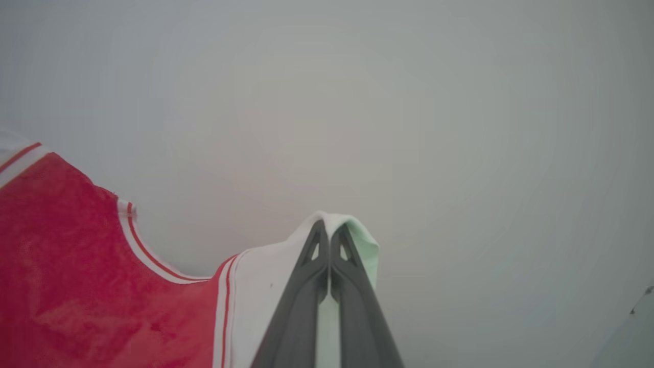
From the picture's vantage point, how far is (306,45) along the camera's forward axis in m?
0.337

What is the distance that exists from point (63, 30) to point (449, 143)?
0.559 metres

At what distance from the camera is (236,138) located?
337mm

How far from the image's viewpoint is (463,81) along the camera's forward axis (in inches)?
12.54

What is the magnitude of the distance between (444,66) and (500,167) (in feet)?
0.480

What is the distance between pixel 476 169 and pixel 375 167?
0.416 ft

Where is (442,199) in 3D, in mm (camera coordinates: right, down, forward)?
(150, 21, 324)

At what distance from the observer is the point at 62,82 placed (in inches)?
14.63

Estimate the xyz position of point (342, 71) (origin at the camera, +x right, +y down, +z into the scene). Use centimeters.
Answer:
(2.2, -14.6, 33.2)

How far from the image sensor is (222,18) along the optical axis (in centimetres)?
32.0

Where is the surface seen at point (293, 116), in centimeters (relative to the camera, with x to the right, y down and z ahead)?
(-4.1, -8.4, 32.2)

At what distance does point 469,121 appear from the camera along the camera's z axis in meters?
0.318

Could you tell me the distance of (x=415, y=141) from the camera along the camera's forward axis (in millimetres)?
320

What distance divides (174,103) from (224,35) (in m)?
0.109

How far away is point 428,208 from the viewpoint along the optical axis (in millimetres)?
329

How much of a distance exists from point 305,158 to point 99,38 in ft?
1.073

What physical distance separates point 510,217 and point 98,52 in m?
0.596

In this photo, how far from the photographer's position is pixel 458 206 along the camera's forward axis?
0.324 m
